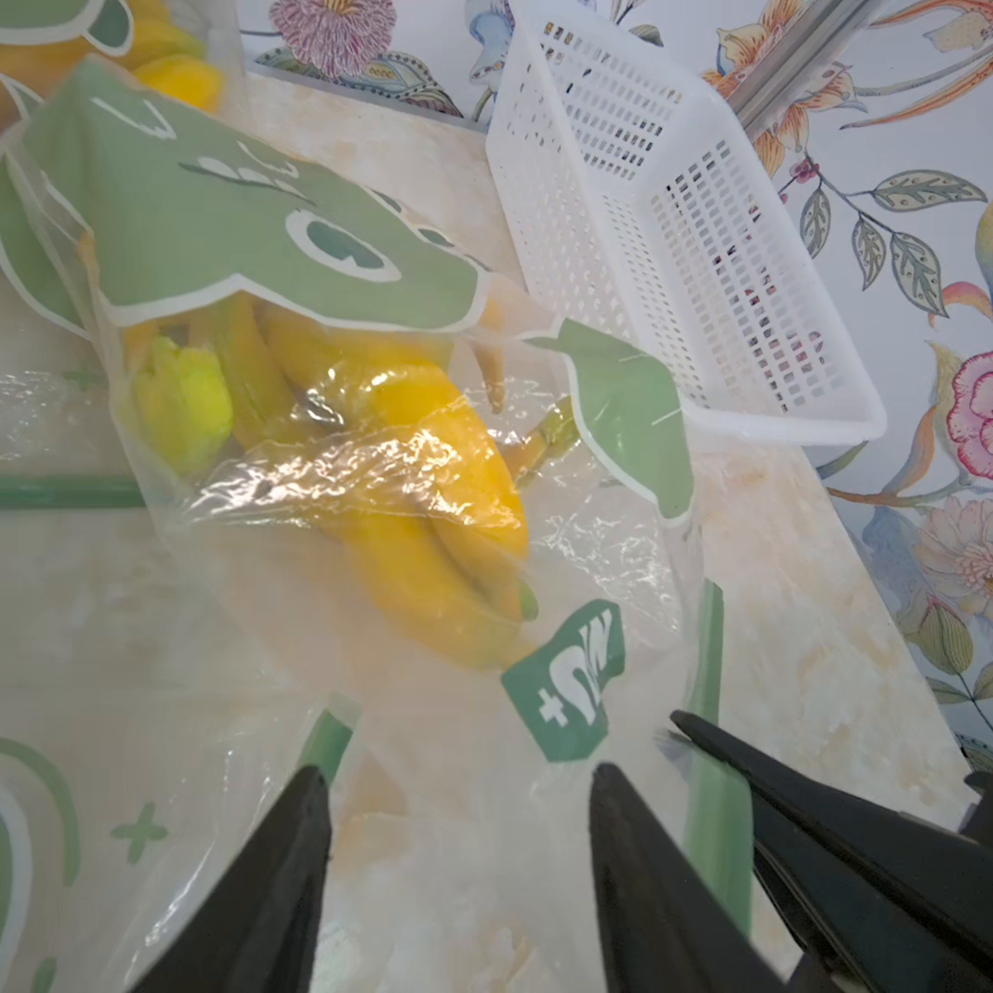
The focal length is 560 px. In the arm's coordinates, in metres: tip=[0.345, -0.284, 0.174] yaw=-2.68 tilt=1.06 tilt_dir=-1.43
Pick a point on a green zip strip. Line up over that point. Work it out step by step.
Green zip strip: pixel (719, 832)
Going straight down, the gripper lands at: (257, 804)
Error right in the picture ≈ 0.073 m
Error up in the picture ≈ -0.006 m
Picture right, in the arm's axes = (cos(yaw), sin(yaw)) = (cos(-2.68), sin(-2.68)) = (-0.895, -0.445)
Picture up, in the arm's axes = (-sin(yaw), cos(yaw)) = (0.445, -0.895)
Move = error right · picture right + error up · picture up = 0.073 · (-0.895, -0.445) + (-0.006) · (0.445, -0.895) = (-0.068, -0.027) m
Target = tip + move = (0.345, -0.284) + (-0.068, -0.027) = (0.277, -0.311) m
Length of the move = √((-0.068)² + (-0.027)²) = 0.073 m
Lined up already (within 0.02 m)? 0.073 ≥ 0.02, so no
